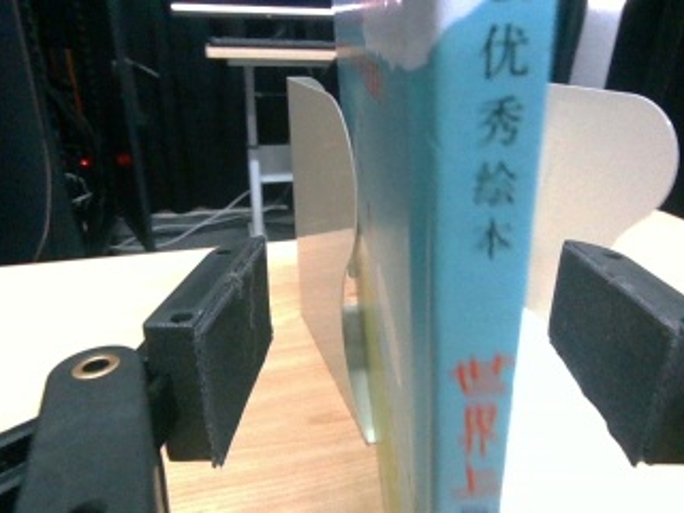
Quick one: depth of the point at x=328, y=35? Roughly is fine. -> 1.8 m
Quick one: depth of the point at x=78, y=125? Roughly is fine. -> 1.7 m
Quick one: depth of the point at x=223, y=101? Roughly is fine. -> 2.0 m
